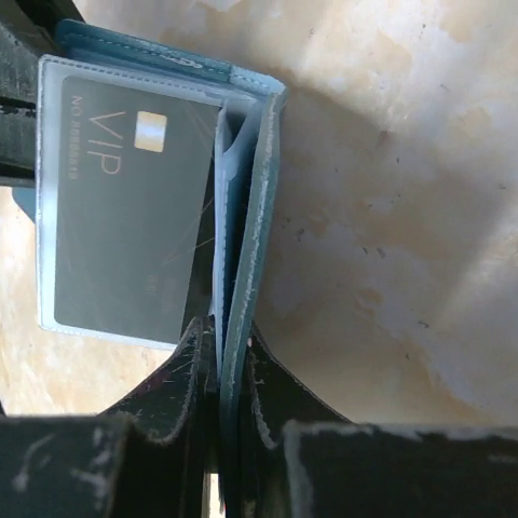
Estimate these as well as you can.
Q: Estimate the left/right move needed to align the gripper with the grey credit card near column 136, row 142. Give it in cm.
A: Left 2.4 centimeters
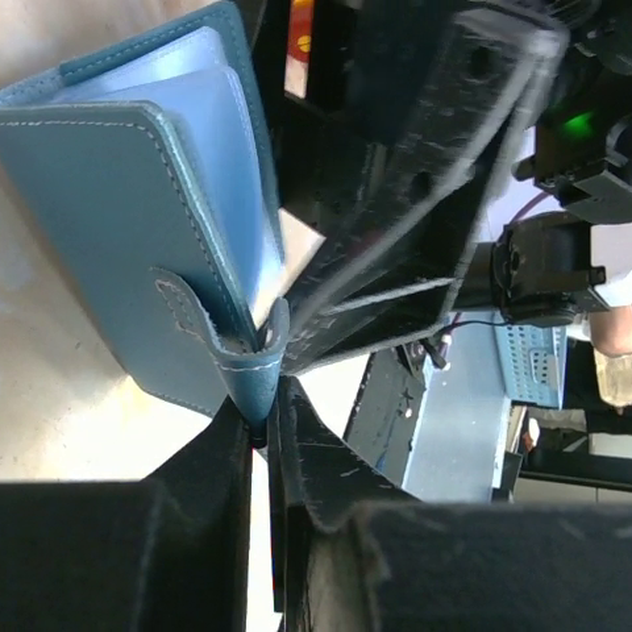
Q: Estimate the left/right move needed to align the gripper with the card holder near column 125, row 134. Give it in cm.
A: Left 2.7 centimeters
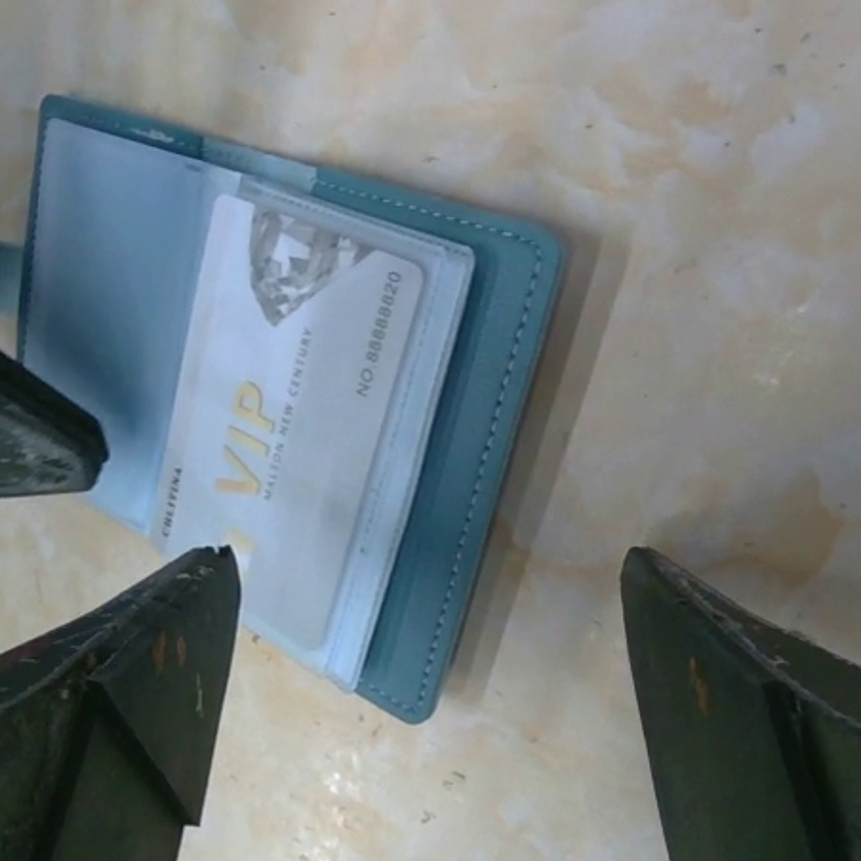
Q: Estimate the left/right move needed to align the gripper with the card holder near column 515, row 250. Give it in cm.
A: Right 1.6 centimeters
